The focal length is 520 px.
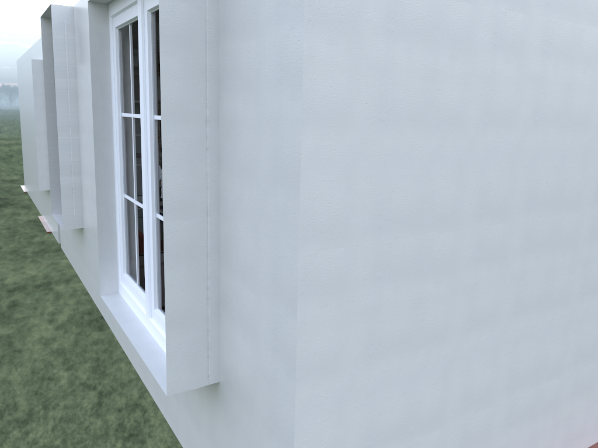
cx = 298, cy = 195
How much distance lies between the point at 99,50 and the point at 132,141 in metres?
0.69

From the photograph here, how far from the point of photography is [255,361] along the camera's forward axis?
7.13 ft

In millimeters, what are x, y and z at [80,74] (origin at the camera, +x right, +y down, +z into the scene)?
(-2196, -1208, 5193)

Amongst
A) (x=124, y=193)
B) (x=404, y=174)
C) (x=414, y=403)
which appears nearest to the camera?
(x=404, y=174)

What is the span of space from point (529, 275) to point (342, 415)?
1210 mm

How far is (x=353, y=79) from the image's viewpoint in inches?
71.9

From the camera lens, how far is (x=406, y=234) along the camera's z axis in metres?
2.08

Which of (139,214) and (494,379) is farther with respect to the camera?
(139,214)

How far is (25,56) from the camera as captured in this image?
1002 centimetres

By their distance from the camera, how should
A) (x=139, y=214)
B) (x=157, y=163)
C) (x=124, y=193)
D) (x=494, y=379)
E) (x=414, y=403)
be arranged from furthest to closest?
1. (x=139, y=214)
2. (x=124, y=193)
3. (x=157, y=163)
4. (x=494, y=379)
5. (x=414, y=403)

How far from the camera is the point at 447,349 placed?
2321 mm

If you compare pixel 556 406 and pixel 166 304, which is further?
pixel 556 406

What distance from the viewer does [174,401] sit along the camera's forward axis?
319cm

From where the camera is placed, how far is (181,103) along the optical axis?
7.30 feet

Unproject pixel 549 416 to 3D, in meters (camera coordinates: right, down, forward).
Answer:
(1.40, 1.24, 2.88)

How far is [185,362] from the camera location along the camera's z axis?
7.94 ft

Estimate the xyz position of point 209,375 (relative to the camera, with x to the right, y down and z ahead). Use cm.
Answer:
(-43, 88, 250)

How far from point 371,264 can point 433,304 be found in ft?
1.38

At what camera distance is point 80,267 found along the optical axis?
5.99 m

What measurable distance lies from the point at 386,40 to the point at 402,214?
26.3 inches

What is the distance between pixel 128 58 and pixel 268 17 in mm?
1954

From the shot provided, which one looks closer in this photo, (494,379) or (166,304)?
(166,304)

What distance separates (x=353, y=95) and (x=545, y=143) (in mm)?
1180
